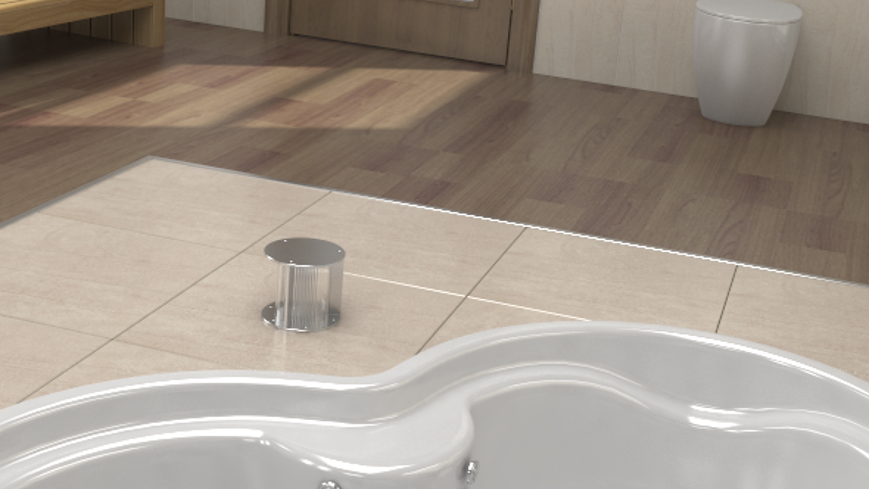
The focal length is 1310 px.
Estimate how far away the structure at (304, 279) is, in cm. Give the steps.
Opposite edges: (304, 237), (304, 331)
Real span ≈ 17.6 cm
Apparent span = 331 - 237 = 94 px
Depth = focal length * real span / apparent span = 1310 * 17.6 / 94 = 245.3 cm
